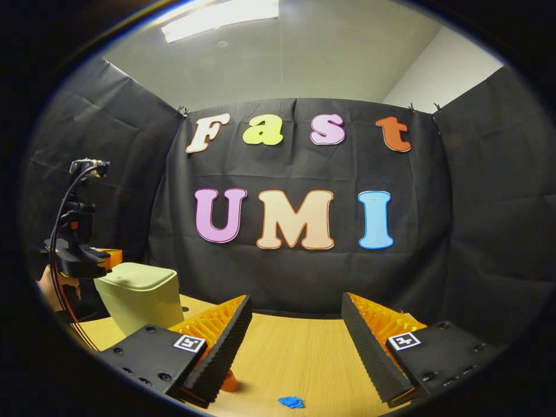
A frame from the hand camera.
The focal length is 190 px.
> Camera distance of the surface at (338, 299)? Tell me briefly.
I'd estimate 789 millimetres.
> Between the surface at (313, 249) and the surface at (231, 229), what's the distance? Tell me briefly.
My estimate is 443 millimetres.
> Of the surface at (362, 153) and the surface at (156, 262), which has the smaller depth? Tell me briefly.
That's the surface at (362, 153).
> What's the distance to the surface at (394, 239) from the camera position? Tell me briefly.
767 millimetres, roughly.
